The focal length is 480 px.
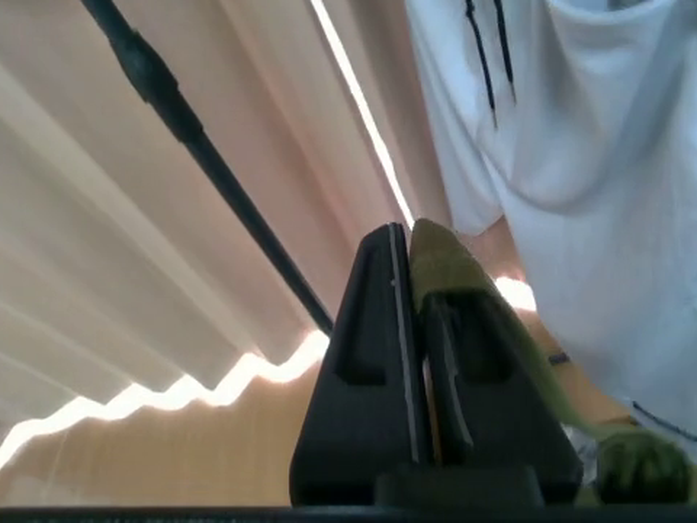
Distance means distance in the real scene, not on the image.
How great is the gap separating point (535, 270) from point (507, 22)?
28.8 cm

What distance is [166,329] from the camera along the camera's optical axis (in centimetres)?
92.3

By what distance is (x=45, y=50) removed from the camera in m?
0.521

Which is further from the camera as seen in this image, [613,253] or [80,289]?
[80,289]

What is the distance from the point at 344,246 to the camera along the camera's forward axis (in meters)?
0.794

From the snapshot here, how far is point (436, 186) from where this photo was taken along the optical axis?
737mm

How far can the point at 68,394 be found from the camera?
3.624ft

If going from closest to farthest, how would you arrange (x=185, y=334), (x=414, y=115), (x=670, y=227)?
(x=670, y=227), (x=414, y=115), (x=185, y=334)

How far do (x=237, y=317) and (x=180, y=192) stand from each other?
1.003ft

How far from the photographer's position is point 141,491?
103.3cm

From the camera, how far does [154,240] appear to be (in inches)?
29.13

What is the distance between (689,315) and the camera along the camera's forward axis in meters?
0.349

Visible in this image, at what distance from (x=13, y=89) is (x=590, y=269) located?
66.0cm

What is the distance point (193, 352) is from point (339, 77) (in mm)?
659

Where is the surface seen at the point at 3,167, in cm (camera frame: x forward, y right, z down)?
(64.1, -45.4, -12.4)

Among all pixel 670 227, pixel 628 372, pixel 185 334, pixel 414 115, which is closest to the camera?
pixel 670 227

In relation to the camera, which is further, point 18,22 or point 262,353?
point 262,353

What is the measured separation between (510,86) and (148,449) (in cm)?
108.5

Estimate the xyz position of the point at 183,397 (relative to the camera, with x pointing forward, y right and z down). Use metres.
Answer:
(1.138, -0.388, 0.322)

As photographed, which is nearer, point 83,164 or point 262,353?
point 83,164

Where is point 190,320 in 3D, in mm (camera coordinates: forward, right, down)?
(906, -295, 111)

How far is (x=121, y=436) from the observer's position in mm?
1147

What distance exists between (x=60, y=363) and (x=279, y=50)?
0.830 meters
